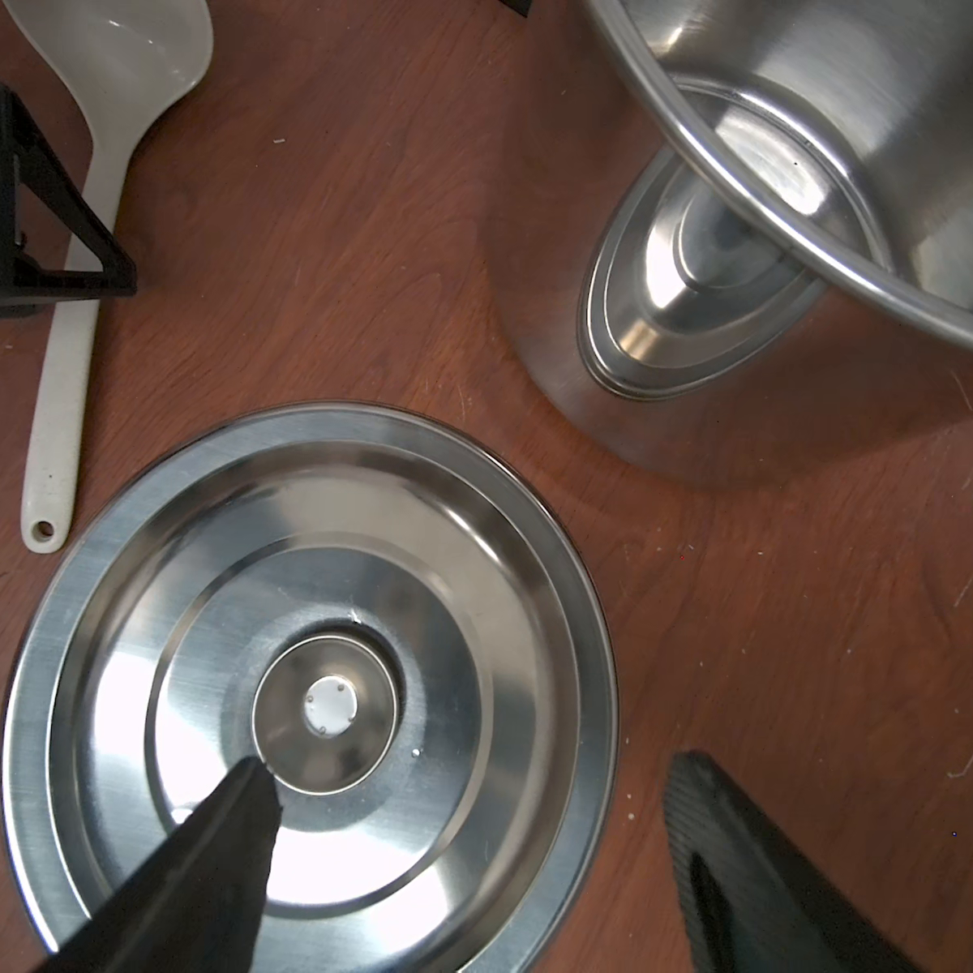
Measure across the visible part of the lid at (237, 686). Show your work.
Real size ≈ 25.6 cm
Edge pixels: (12, 686), (614, 686)
Size in the image = 614 − 12 = 602 px
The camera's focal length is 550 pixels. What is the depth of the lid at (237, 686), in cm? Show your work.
Distance from the camera = focal length × real size ÷ size in the image = 550 × 25.6 ÷ 602 = 23.4 cm
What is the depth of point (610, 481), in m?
0.284
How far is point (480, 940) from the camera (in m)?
0.225
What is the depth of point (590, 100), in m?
0.148
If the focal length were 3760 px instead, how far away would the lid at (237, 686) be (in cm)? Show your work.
Distance from the camera = focal length × real size ÷ size in the image = 3760 × 25.6 ÷ 602 = 159.9 cm
